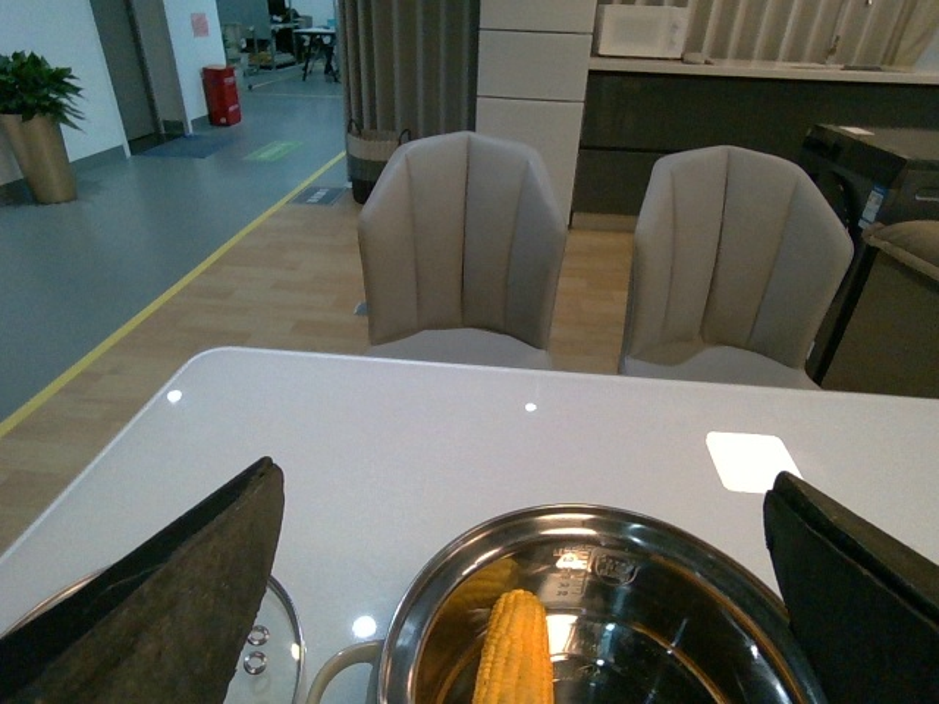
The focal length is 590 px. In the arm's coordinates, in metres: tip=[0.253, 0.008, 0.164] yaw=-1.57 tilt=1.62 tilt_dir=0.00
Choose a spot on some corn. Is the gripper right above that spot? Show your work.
Corn: at (517, 675)
Spot straight below the gripper: below the image
Offset right in the image: about 0.024 m
Offset up in the image: about 0.113 m
Image right, in the arm's axes = (cos(yaw), sin(yaw)) = (cos(-1.57), sin(-1.57)) = (0.001, -1.000)
Image up, in the arm's axes = (-sin(yaw), cos(yaw)) = (1.000, 0.001)
Move = offset right * image right + offset up * image up = 0.024 * (0.001, -1.000) + 0.113 * (1.000, 0.001) = (0.113, -0.024) m
Goal = tip + move = (0.253, 0.008) + (0.113, -0.024) = (0.366, -0.016) m
Length of the move = sqrt(0.113^2 + (-0.024)^2) = 0.116 m
Lined up (within 0.02 m)? 0.116 >= 0.02, so no
